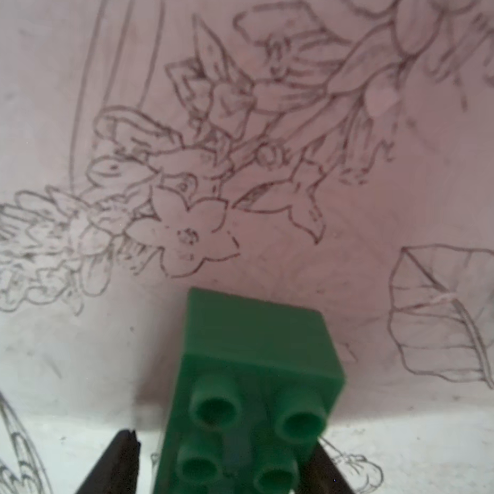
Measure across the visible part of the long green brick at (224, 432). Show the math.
Physical span ≈ 3.2 cm
Endpoints: (168, 422), (313, 450)
Span in pixels = sqrt((313 - 168)^2 + (450 - 422)^2) = 148 px
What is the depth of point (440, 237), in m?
0.07
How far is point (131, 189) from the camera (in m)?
0.07
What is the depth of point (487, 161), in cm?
6.8
